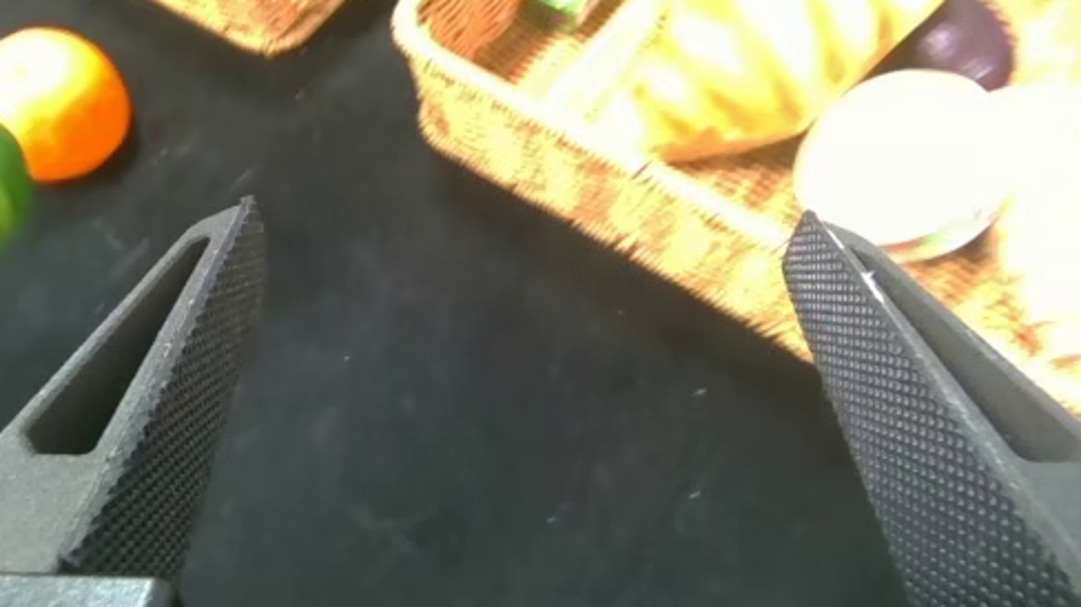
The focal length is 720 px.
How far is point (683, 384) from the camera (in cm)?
29.2
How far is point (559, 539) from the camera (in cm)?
27.2
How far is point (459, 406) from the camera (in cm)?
29.9
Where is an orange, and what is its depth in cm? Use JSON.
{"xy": [49, 100], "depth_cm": 33.9}
